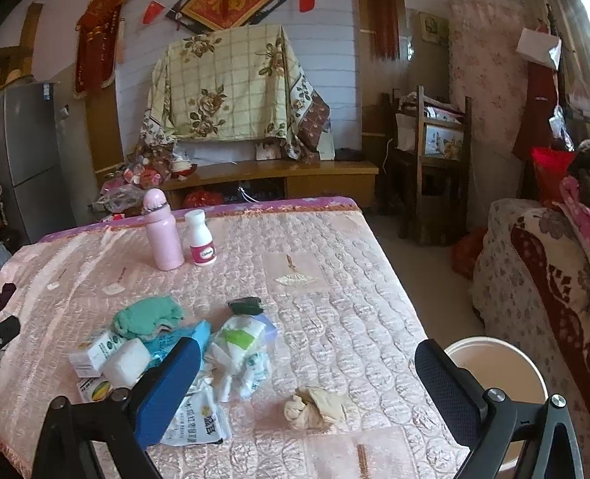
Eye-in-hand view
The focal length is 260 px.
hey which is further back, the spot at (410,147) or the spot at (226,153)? spot at (226,153)
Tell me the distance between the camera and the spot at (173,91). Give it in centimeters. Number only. 134
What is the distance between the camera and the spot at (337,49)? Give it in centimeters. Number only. 137
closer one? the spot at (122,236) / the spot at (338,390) spot at (338,390)
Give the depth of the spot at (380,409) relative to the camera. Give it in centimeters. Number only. 22
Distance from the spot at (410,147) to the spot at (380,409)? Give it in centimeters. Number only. 144
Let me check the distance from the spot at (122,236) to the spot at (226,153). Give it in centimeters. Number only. 116
